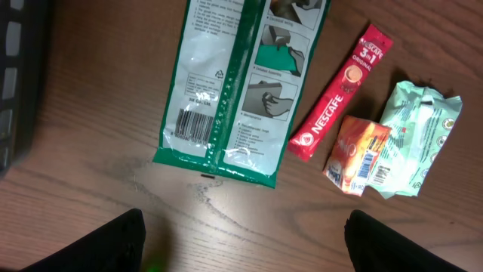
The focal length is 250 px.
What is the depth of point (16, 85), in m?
0.208
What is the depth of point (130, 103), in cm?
26.1
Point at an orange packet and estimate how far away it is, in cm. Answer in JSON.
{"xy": [363, 135], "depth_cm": 23.2}
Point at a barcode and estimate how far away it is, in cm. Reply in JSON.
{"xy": [193, 122], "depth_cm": 25.5}
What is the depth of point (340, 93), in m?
0.262
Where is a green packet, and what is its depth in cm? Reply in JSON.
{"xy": [249, 41], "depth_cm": 23.9}
